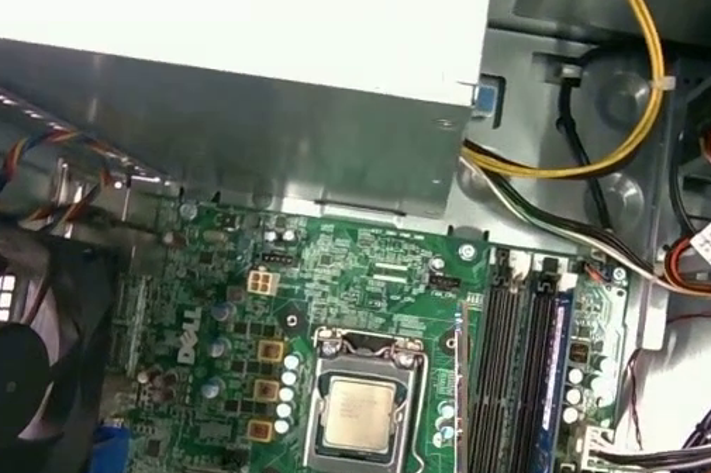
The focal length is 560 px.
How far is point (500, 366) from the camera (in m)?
0.257
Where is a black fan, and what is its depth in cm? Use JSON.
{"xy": [21, 377], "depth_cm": 16.5}
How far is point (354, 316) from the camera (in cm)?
26.2
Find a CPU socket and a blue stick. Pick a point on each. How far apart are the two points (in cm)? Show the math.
CPU socket: pixel (355, 420), depth ~ 25.4 cm
Blue stick: pixel (554, 392), depth ~ 23.6 cm
Offset across the image ~ 8.8 cm
Depth offset = 25.4 - 23.6 = 1.8 cm
Total distance = sqrt(offset across the image**2 + depth offset**2) = sqrt(8.8**2 + 1.8**2) = 9.0 cm
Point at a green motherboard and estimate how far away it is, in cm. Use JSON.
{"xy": [220, 377], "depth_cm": 25.9}
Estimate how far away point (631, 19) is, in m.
0.252
